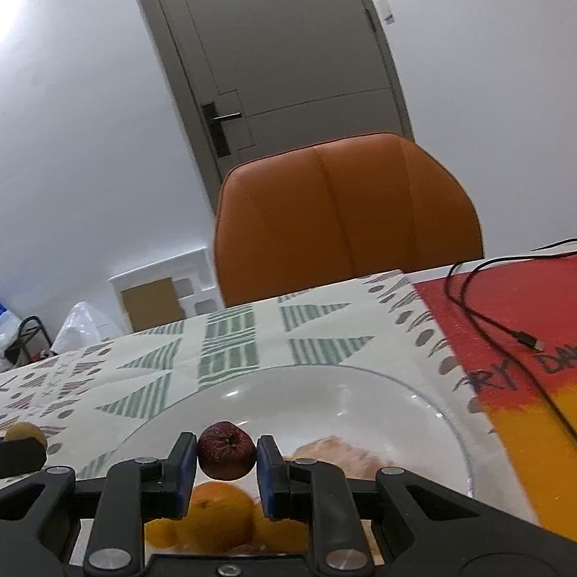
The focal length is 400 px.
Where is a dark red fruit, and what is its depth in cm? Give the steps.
Location: (225, 449)
Edges: (226, 421), (226, 480)
Apparent size = 480 − 421 = 59 px
Physical size ≈ 1.9 cm
Depth = focal length × physical size ÷ apparent size = 400 × 1.9 ÷ 59 = 12.9 cm
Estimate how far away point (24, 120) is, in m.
1.42
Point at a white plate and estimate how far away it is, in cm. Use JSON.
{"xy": [300, 405], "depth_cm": 25.3}
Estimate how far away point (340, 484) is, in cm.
8.5
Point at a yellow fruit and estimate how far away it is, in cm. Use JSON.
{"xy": [219, 522], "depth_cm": 18.0}
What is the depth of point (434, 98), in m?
1.04
